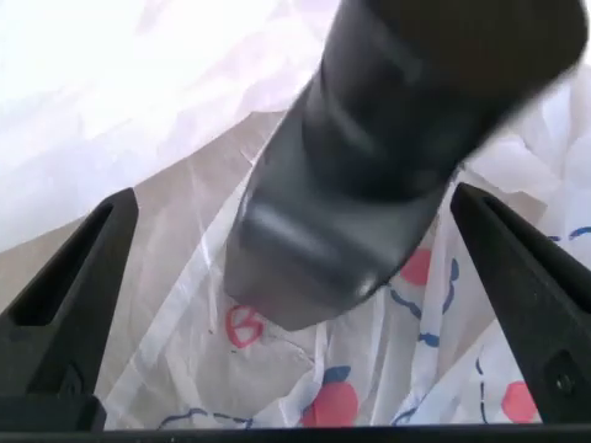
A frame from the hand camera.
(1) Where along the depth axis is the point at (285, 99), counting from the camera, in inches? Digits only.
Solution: 6.3
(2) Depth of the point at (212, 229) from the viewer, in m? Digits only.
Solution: 0.158
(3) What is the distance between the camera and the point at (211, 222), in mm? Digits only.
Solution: 158
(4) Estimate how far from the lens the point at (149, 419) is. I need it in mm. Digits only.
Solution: 140
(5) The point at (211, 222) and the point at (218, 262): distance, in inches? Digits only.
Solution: 0.6
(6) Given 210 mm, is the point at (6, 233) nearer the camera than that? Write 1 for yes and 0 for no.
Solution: 1
